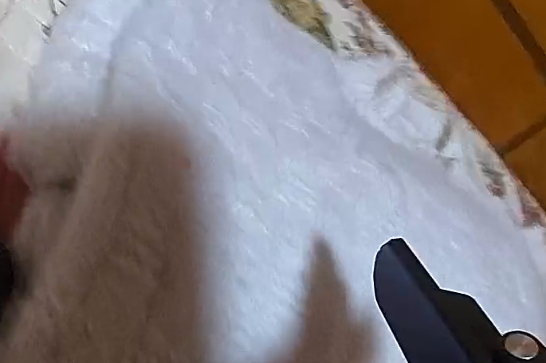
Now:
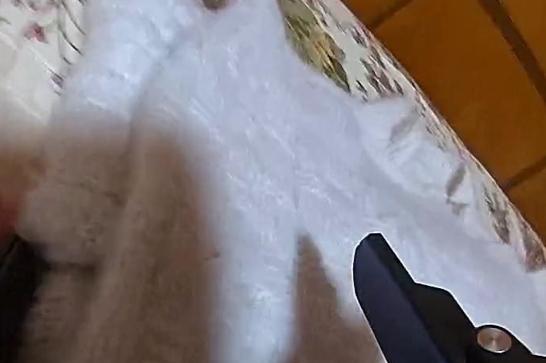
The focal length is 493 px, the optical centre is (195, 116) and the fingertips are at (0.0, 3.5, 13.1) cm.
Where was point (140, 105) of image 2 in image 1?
[119, 44]
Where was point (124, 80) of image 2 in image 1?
[105, 25]
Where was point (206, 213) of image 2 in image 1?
[182, 135]
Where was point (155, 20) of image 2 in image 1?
out of view
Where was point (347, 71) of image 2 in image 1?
[331, 31]
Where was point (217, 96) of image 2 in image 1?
[193, 37]
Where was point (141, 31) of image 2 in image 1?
out of view
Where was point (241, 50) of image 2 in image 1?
out of view
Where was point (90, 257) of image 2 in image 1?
[69, 174]
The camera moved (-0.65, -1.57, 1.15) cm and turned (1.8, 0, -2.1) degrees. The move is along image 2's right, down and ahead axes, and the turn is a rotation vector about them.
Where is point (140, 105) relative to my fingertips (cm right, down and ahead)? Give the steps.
Same point in image 1: (119, 44)
Lens distortion: small
Without the rotation = (119, 44) rotated by (-1.8, 0, 2.1) degrees = (122, 57)
Shift in y = 57 - 105 = -48 px
Pixels from centre = 57 - 116 = -59 px
Depth = (focal length * move down - pixels from centre * move ahead) / shift = (493 * (-1.57) - (-59) * 1.15) / (-48) = (-774.01 - (-67.85)) / (-48) = -706.16 / (-48) = 14.7 cm
Right of the camera = (x - centre x) * depth / focal length = (140 - 195) * 14.7 / 493 = -1.6 cm
Down from the camera = (y - centre y) * depth / focal length = (105 - 116) * 14.7 / 493 = -0.3 cm
From the fingertips = (right, down, depth) - fingertips = (-1.6, -0.3, 14.7) - (0.0, 3.5, 13.1) = (-1.6, -3.8, 1.6) cm
Between the fingers? no
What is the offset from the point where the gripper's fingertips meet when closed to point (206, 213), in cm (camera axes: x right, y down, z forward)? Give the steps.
Same point in image 1: (182, 135)
Lens distortion: small
Without the rotation = (182, 135) rotated by (-1.8, 0, 2.1) degrees = (181, 150)
Shift in y = 150 - 213 = -63 px
Pixels from centre = 150 - 116 = 34 px
Depth = (focal length * move down - pixels from centre * move ahead) / shift = (493 * (-1.57) - 34 * 1.15) / (-63) = (-774.01 - 39.1) / (-63) = -813.11 / (-63) = 12.9 cm
Right of the camera = (x - centre x) * depth / focal length = (206 - 195) * 12.9 / 493 = 0.3 cm
Down from the camera = (y - centre y) * depth / focal length = (213 - 116) * 12.9 / 493 = 2.5 cm
From the fingertips = (right, down, depth) - fingertips = (0.3, 2.5, 12.9) - (0.0, 3.5, 13.1) = (0.3, -1.0, -0.2) cm
Between the fingers? yes
